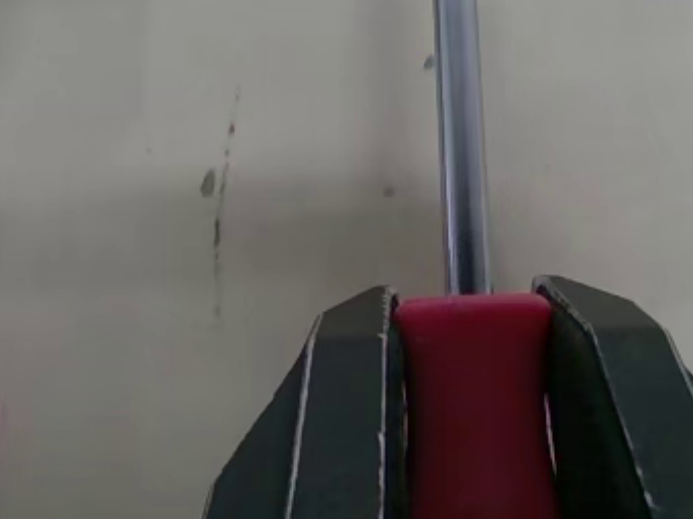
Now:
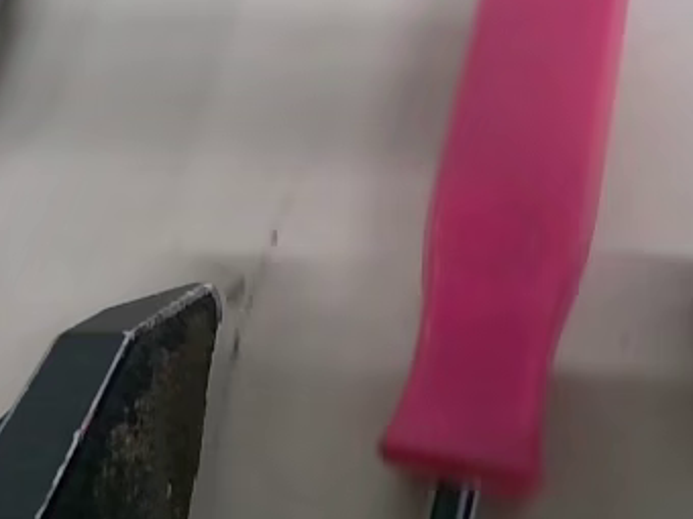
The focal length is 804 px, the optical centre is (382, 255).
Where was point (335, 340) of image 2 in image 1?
[301, 208]
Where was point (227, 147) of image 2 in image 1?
[172, 53]
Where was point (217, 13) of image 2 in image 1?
out of view
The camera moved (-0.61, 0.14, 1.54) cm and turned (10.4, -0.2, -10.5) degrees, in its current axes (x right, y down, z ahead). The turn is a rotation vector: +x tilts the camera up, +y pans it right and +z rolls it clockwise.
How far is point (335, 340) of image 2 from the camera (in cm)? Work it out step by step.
In image 1: (301, 208)
Lens distortion: small
Without the rotation = (301, 208) rotated by (-10.4, 0.2, 10.5) degrees = (300, 340)
Parallax in x = 300 - 335 = -35 px
Pixels from centre = 300 - 382 = -82 px
Depth = (focal length × move right - pixels from centre × move ahead) / parallax = (804 × (-0.61) - (-82) × 1.54) / (-35) = (-490.44 - (-126.28)) / (-35) = -364.16 / (-35) = 10.4 cm
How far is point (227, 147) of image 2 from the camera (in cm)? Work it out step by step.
In image 1: (172, 53)
Lens distortion: small
Without the rotation = (172, 53) rotated by (-10.4, 0.2, 10.5) degrees = (208, 169)
Parallax in y = 169 - 147 = 22 px
Pixels from centre = 169 - 255 = -86 px
Depth = (focal length × move down - pixels from centre × move ahead) / parallax = (804 × 0.14 - (-86) × 1.54) / 22 = (112.56 - (-132.44)) / 22 = 245 / 22 = 11.1 cm
